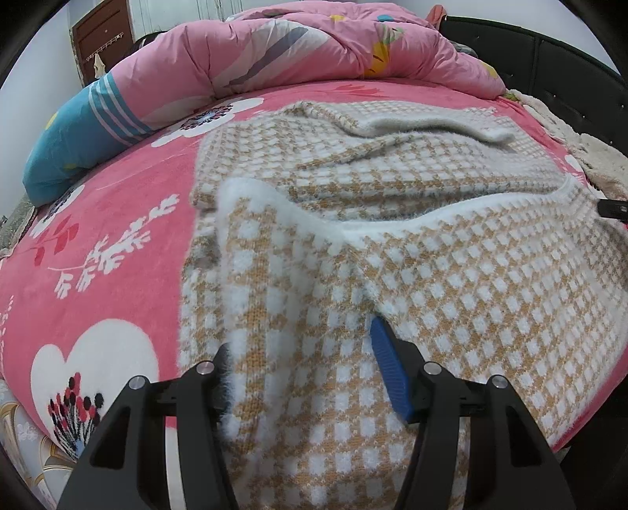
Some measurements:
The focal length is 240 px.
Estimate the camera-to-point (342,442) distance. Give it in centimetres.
About 7.9 centimetres.

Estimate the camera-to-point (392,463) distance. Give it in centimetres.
About 7.1 centimetres.

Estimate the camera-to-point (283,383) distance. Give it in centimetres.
About 8.2 centimetres.

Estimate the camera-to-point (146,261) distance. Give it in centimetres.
About 15.3 centimetres.

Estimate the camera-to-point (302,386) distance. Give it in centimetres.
About 9.1 centimetres.

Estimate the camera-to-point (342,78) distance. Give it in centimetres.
About 49.1 centimetres.

